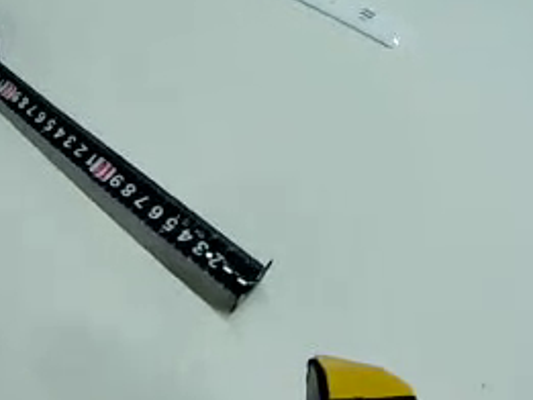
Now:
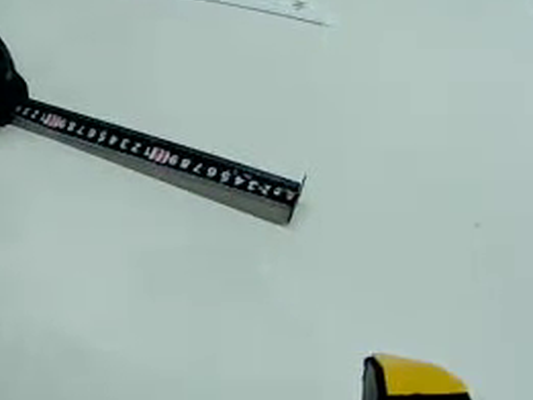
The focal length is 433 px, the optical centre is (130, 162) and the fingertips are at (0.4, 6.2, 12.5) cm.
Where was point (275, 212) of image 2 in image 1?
[218, 295]
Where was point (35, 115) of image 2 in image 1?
out of view
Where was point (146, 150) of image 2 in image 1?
[89, 157]
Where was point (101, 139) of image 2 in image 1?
[46, 129]
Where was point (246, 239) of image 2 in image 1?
[174, 318]
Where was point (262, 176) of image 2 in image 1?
[218, 240]
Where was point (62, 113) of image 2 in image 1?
[19, 84]
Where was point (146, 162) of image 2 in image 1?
[84, 174]
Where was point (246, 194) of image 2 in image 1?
[185, 259]
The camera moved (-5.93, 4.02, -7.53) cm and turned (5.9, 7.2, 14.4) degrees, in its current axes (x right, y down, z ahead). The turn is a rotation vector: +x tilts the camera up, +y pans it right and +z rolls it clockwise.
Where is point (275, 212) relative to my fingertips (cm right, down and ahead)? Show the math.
Same point in image 1: (218, 295)
Lens distortion: small
With the camera's turn undone = (218, 295) rotated by (-5.9, -7.2, -14.4) degrees = (201, 321)
Parallax in y = 321 - 212 = 109 px
Pixels from centre = 321 - 162 = 159 px
Depth = (focal length * move down - pixels from centre * move ahead) / parallax = (433 * 4.02 - 159 * (-7.53)) / 109 = (1740.66 - (-1197.27)) / 109 = 2937.93 / 109 = 27.0 cm
Right of the camera ~ 9.5 cm
Down from the camera ~ 3.3 cm
From the fingertips = (right, down, depth) - fingertips = (9.5, 3.3, 27.0) - (0.4, 6.2, 12.5) = (9.1, -2.9, 14.5) cm
Between the fingers? no
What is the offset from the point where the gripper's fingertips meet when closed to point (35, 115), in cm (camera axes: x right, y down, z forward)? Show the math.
Same point in image 1: out of view, so can't triangulate
Estimated depth ~ 35.4 cm
Right of the camera = (x - centre x) * depth / focal length = (35 - 130) * 35.4 / 433 = -7.8 cm
Down from the camera = (y - centre y) * depth / focal length = (115 - 162) * 35.4 / 433 = -3.8 cm
From the fingertips = (right, down, depth) - fingertips = (-7.8, -3.8, 35.4) - (0.4, 6.2, 12.5) = (-8.2, -10.0, 22.9) cm
Between the fingers? no
